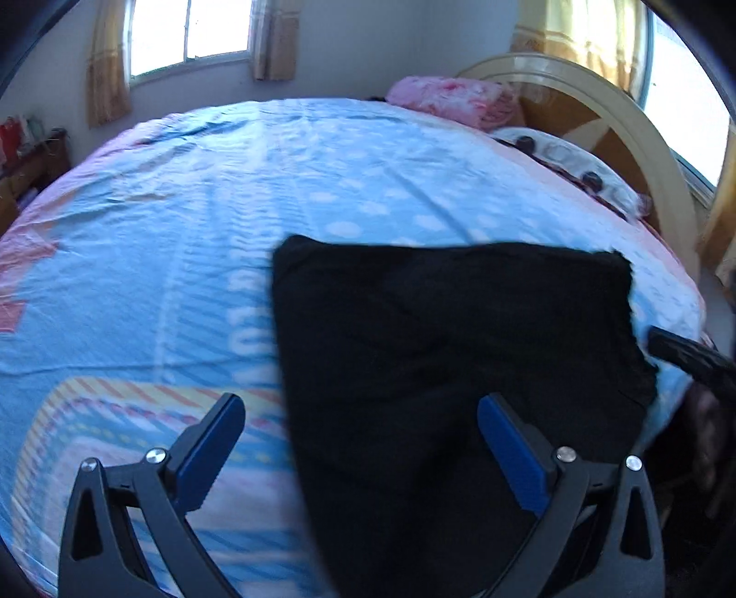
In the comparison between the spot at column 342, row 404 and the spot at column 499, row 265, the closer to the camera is the spot at column 342, row 404.
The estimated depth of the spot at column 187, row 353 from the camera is 0.149 metres.
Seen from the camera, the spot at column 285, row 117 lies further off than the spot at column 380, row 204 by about 0.318 metres.
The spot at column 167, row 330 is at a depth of 0.156 metres.
